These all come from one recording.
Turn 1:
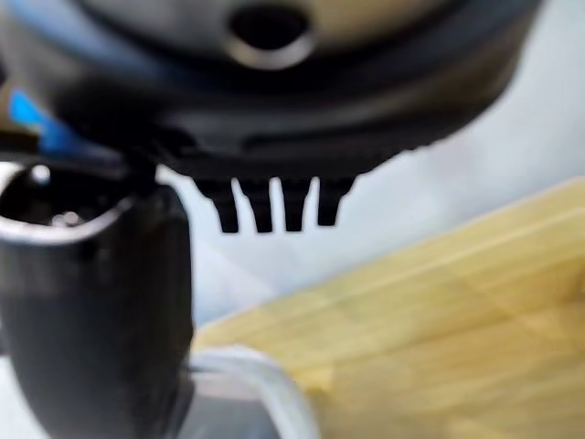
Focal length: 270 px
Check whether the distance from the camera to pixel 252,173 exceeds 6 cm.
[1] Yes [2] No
[1] Yes
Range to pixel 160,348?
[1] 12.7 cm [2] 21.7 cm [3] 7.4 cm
[3] 7.4 cm
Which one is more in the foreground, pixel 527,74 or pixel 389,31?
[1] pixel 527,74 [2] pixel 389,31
[2] pixel 389,31
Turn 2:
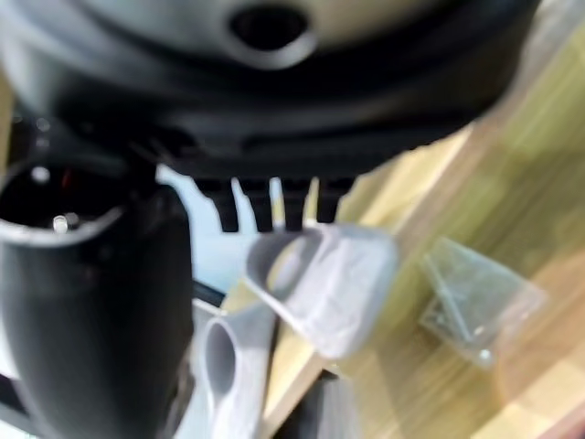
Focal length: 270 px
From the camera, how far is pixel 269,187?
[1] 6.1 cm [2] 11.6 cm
[2] 11.6 cm
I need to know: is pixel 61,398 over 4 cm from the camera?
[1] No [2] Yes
[2] Yes
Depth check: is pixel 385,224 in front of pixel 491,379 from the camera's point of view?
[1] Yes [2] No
[1] Yes
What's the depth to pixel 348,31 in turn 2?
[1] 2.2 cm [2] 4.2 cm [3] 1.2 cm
[2] 4.2 cm
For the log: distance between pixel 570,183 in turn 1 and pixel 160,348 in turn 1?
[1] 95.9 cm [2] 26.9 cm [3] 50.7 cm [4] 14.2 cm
[2] 26.9 cm
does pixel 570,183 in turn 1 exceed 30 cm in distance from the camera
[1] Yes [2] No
[2] No
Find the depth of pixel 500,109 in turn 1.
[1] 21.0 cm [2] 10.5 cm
[1] 21.0 cm
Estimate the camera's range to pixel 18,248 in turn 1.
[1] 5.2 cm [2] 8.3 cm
[1] 5.2 cm
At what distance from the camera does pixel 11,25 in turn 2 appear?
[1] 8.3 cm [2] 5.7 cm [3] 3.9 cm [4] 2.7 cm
[3] 3.9 cm
